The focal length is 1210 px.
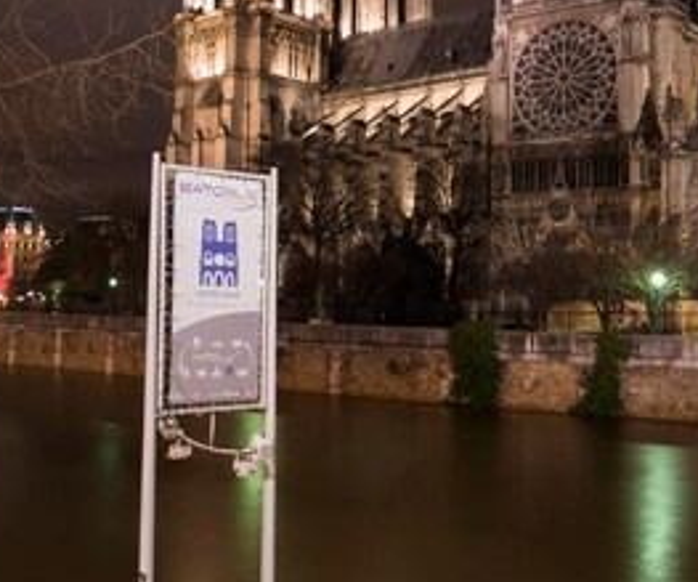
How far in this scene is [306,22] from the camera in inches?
2920

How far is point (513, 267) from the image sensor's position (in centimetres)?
4476

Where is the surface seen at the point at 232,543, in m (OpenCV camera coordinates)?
(-1.48, 3.18, 15.52)

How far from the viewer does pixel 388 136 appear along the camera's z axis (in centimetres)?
6122

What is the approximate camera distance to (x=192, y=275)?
632 cm

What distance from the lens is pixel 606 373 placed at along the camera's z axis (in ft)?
102

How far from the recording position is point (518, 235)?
50177 millimetres

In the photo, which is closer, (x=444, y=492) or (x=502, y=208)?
(x=444, y=492)

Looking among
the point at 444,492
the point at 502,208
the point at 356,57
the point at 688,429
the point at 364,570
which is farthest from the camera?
the point at 356,57

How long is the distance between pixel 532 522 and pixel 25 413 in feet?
65.4

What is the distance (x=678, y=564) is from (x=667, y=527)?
2348 millimetres

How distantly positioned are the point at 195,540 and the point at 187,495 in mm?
3662

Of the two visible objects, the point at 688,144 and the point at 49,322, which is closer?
the point at 688,144

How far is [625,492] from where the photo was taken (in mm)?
19766

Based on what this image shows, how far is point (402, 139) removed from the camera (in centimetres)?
5987

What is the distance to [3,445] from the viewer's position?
26374mm

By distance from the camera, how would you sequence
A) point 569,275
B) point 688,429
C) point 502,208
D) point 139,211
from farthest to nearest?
1. point 139,211
2. point 502,208
3. point 569,275
4. point 688,429

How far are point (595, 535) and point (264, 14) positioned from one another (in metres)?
59.0

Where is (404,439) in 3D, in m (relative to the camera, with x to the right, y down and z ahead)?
(1.22, 3.26, 26.97)

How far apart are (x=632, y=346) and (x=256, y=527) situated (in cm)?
1659

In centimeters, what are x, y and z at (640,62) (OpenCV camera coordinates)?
(1253, -981, 5182)

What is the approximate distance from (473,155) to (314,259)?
30.8 ft
